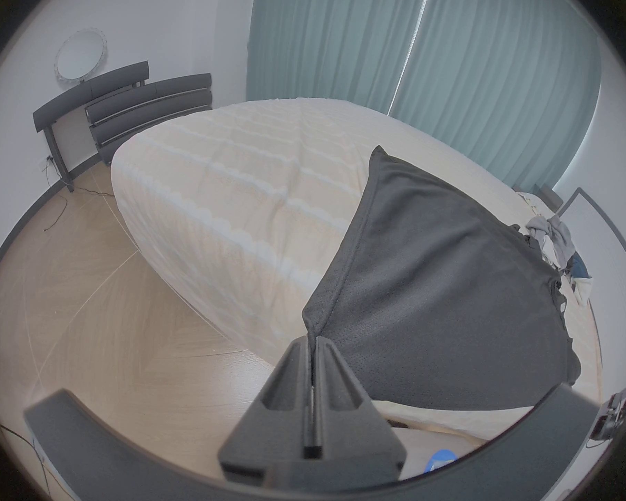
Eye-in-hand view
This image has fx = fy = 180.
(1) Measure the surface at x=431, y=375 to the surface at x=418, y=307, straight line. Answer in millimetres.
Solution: 60
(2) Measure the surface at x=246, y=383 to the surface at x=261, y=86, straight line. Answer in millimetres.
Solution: 2449
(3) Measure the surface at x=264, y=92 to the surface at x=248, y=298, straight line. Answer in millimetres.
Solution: 2290
